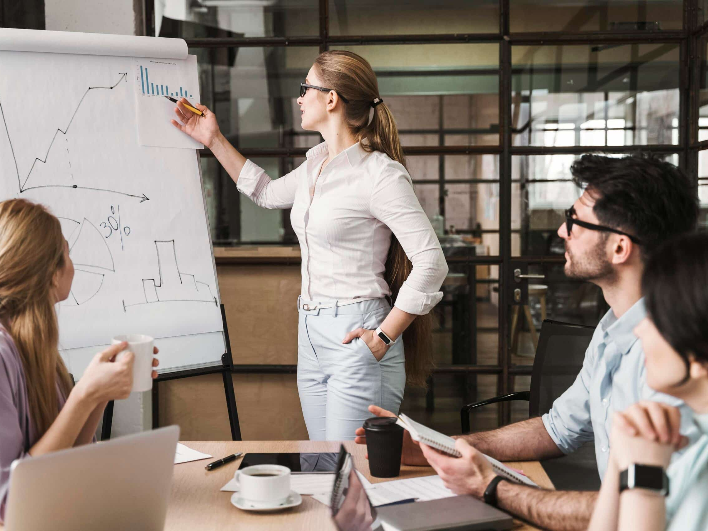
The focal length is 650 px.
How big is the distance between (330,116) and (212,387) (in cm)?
147

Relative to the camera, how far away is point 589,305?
9.81 feet

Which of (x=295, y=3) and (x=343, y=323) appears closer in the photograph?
(x=343, y=323)

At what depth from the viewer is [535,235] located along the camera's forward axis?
297 cm

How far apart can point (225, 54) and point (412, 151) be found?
939 millimetres

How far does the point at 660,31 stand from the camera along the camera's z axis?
9.47 feet

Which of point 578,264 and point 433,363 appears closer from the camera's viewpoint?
point 578,264

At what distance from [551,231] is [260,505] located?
7.01 feet

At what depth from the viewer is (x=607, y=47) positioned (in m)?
2.92

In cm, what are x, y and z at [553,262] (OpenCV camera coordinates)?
(90, -1, 297)

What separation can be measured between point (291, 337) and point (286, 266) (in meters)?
0.33

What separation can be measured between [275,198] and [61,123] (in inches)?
30.3

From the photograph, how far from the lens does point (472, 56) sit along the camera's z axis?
2.93 m

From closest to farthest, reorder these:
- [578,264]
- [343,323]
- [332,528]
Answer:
[332,528], [578,264], [343,323]

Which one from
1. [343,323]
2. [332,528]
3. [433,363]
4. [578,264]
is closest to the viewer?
[332,528]

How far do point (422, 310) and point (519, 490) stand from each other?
2.89 ft

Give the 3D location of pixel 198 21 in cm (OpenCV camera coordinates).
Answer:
(-69, -109, 289)

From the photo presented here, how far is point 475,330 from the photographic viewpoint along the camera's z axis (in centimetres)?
301

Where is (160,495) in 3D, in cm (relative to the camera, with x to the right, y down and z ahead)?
(-31, 37, 104)

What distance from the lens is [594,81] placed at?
294 cm

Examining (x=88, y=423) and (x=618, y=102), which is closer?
(x=88, y=423)

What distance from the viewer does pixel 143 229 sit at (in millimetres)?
2205

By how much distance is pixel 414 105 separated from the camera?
9.57 feet
